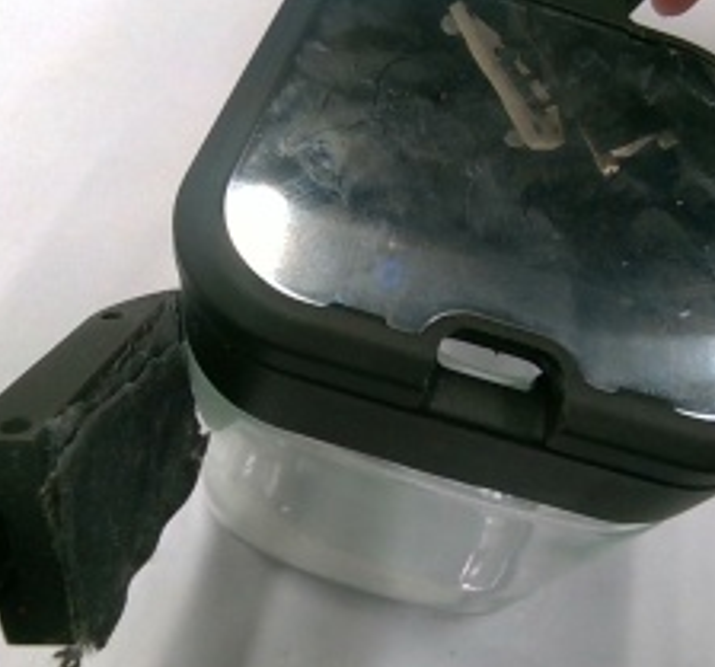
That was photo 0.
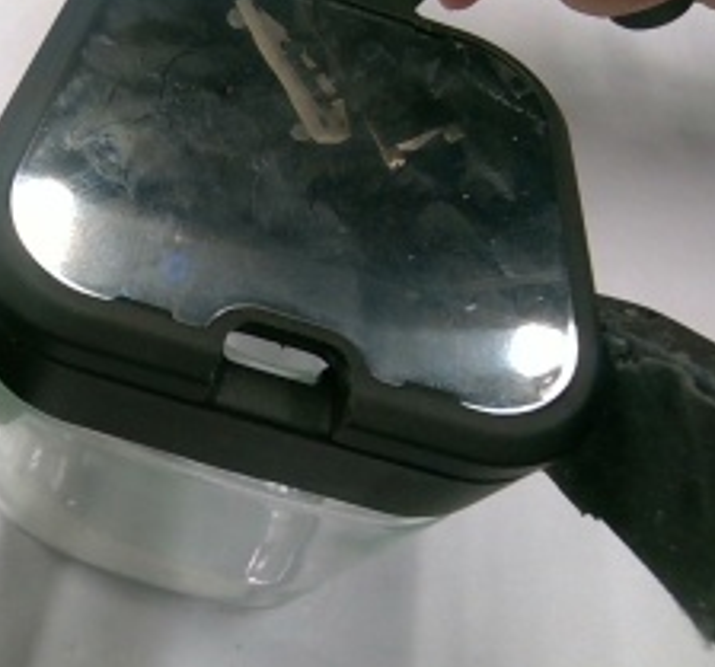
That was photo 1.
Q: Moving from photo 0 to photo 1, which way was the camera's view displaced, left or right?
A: right
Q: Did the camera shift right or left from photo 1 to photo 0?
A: left
